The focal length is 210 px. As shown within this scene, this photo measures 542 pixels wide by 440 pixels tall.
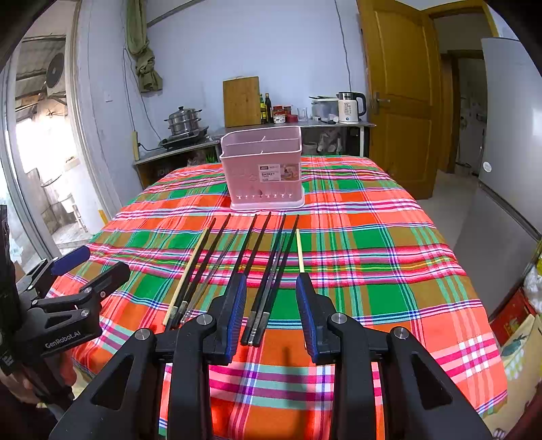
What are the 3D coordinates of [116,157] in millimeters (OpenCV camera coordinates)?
(-1106, -504, 1146)

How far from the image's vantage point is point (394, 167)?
1.53 m

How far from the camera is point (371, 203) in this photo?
1.202 feet

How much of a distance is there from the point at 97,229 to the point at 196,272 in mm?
2031

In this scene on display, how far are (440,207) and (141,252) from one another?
7.557ft

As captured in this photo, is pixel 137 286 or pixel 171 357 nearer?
pixel 171 357

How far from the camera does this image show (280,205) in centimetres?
39.8

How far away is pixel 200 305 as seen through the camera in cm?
23.0

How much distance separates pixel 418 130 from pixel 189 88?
6.785ft

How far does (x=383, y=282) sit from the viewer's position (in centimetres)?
21.8

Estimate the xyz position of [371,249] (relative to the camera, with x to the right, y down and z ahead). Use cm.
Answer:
(14.2, 3.1, 26.6)

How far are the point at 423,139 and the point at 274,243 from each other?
1925mm

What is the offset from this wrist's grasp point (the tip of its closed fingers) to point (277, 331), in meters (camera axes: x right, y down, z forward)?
(0.007, 0.069, 0.063)

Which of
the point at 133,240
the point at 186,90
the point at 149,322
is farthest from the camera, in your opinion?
the point at 186,90

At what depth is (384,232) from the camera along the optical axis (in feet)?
0.95

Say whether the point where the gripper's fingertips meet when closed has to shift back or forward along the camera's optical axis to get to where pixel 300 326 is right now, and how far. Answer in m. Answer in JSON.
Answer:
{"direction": "forward", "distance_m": 0.064}

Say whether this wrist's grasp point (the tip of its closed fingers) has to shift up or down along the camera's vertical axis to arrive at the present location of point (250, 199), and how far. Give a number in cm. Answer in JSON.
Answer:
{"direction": "up", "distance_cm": 9.0}

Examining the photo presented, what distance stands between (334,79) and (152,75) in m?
1.64

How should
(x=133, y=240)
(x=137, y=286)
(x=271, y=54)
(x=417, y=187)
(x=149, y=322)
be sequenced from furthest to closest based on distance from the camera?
1. (x=417, y=187)
2. (x=271, y=54)
3. (x=133, y=240)
4. (x=137, y=286)
5. (x=149, y=322)

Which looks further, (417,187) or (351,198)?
(417,187)

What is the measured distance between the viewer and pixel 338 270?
0.818 ft

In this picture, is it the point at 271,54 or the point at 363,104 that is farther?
the point at 271,54

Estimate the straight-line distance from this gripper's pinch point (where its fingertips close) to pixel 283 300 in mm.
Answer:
108

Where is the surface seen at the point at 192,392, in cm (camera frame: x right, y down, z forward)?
(-2.2, 4.7, 4.2)

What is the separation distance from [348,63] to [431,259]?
192.6cm

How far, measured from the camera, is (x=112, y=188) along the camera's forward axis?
115.3 cm

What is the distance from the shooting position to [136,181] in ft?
4.58
